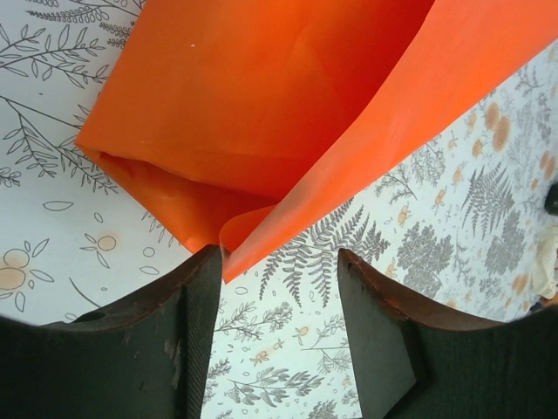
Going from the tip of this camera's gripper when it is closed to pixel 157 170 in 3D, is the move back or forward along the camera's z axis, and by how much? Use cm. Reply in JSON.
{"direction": "forward", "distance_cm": 2.6}

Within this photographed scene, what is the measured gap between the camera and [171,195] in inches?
7.20

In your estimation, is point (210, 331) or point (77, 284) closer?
point (210, 331)

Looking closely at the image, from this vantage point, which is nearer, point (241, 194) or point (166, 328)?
point (166, 328)

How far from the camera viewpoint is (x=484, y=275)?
49.4 cm

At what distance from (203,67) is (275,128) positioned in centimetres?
5.3

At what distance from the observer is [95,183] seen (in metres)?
0.16

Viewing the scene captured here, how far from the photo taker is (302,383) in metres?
0.30

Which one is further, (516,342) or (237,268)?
(237,268)

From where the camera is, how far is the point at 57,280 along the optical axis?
0.16 meters

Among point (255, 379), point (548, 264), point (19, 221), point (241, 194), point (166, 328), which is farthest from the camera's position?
point (548, 264)

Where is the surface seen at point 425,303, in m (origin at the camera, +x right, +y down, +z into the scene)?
(0.038, 0.023, 0.085)

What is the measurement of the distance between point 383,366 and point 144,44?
0.16 metres

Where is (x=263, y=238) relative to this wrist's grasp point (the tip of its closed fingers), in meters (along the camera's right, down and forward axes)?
(-0.007, -0.005, 0.015)

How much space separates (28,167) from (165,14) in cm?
9.0

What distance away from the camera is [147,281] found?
19.2 cm

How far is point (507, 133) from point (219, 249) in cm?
42.0

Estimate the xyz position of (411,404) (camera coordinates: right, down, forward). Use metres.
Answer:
(0.028, 0.040, 0.070)

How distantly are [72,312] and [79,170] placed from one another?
7.3cm

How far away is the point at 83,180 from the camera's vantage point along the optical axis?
159 millimetres

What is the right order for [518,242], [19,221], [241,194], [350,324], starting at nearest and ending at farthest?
[350,324]
[19,221]
[241,194]
[518,242]

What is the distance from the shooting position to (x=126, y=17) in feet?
0.50

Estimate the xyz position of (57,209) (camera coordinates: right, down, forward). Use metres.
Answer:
(-0.101, 0.000, 0.156)

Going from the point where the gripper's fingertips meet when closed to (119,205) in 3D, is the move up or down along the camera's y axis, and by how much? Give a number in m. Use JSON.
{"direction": "up", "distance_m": 0.021}

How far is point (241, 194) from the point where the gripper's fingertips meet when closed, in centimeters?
6.3

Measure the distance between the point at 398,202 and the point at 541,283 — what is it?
58.4 centimetres

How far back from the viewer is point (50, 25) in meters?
0.14
